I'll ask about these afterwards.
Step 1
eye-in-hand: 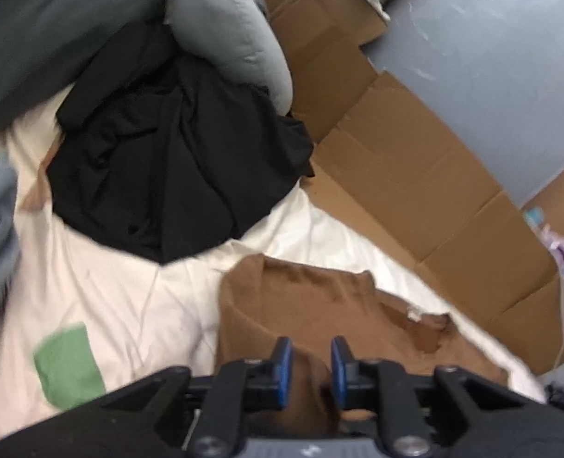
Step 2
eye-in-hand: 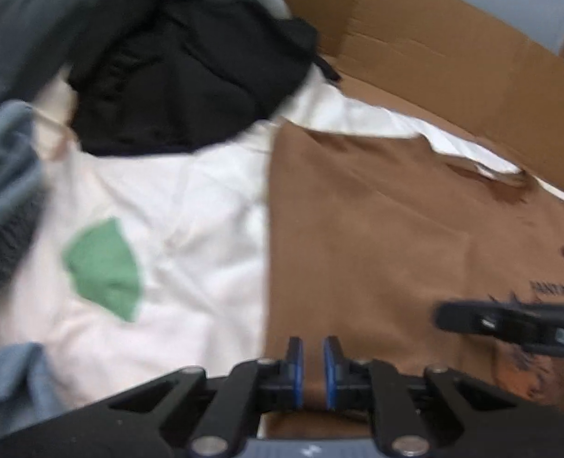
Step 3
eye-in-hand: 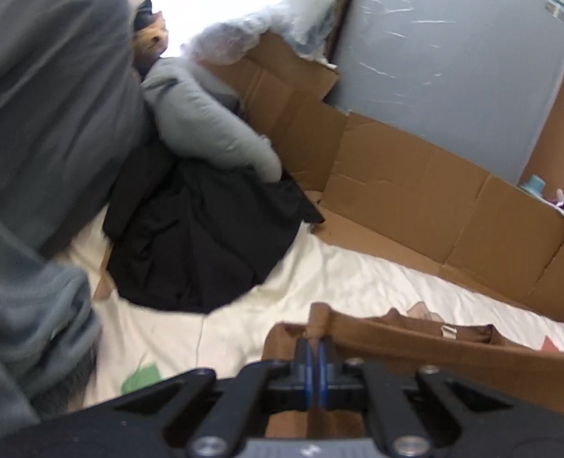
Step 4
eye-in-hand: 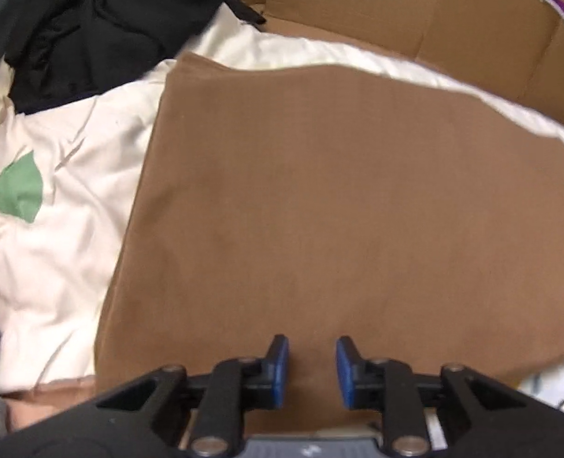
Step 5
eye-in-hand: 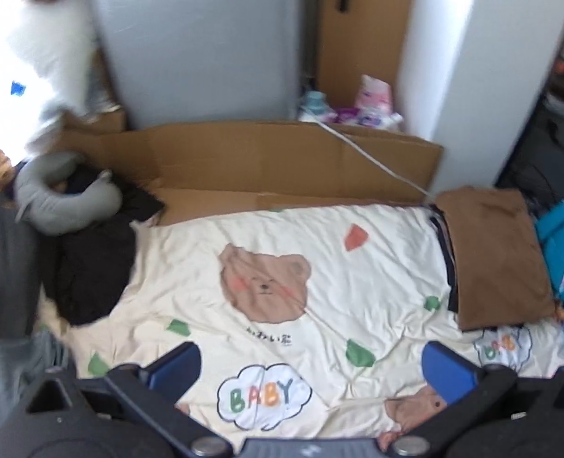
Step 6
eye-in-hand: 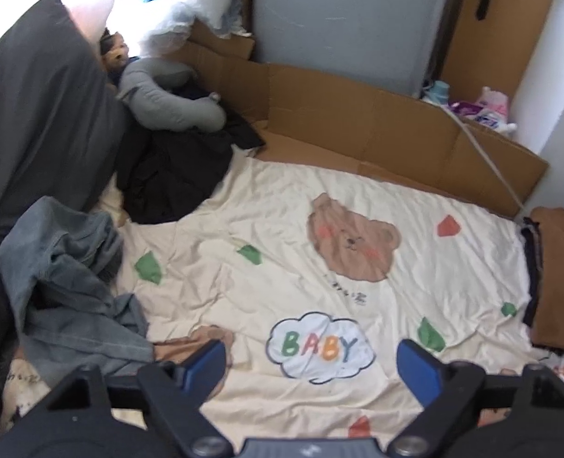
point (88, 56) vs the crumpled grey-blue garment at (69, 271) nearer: the crumpled grey-blue garment at (69, 271)
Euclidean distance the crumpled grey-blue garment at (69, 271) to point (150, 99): 16.2 inches
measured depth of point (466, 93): 35.2 inches
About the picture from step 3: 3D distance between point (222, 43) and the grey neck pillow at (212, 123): 9.4 inches
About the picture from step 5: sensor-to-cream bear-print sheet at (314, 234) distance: 31.8 inches
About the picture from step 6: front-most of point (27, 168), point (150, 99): point (27, 168)
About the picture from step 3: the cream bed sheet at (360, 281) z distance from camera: 20.2 inches
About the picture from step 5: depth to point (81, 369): 23.2 inches
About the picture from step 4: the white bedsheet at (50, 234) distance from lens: 7.4 inches
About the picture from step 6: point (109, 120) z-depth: 25.8 inches
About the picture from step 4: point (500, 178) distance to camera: 11.4 inches
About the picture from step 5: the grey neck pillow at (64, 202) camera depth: 25.8 inches
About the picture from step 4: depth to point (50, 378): 5.4 inches
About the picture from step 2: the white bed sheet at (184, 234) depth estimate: 8.5 inches
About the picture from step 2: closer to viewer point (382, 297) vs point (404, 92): point (382, 297)
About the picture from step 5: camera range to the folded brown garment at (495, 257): 25.1 inches
